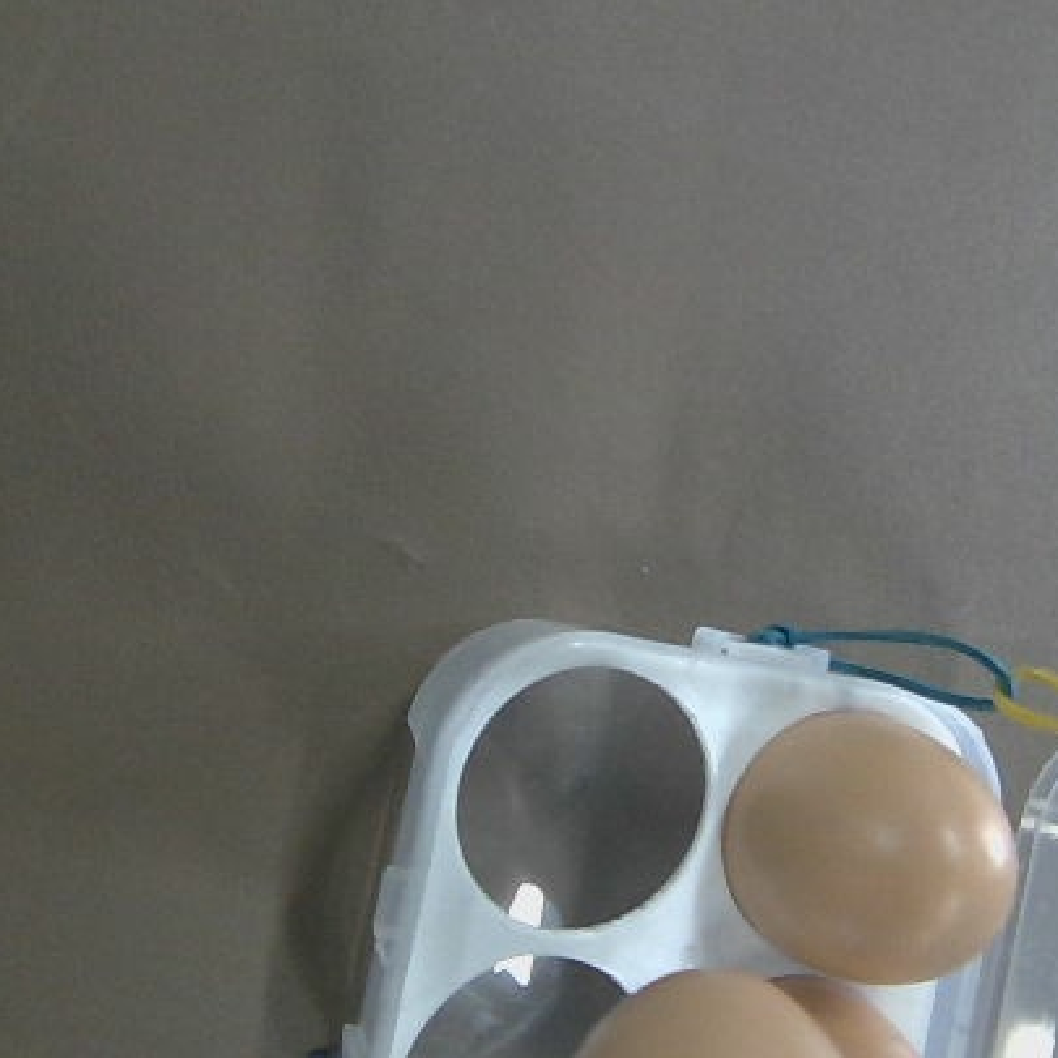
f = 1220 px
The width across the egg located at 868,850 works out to 0.046 metres.
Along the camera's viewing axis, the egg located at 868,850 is 0.189 metres out.
